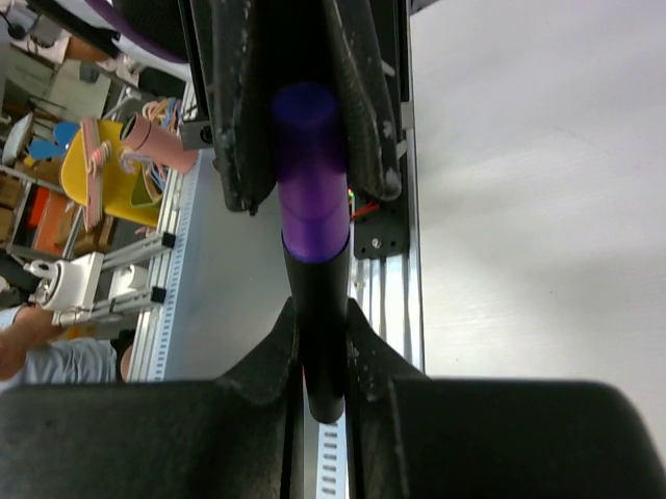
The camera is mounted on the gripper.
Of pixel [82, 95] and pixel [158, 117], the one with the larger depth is pixel [82, 95].
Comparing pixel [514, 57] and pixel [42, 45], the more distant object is pixel [42, 45].
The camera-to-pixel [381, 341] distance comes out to 10.1 cm.
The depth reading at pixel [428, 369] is 40.2 cm.
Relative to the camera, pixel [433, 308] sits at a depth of 41.9 cm.
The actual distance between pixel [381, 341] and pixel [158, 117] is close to 159.1 cm.
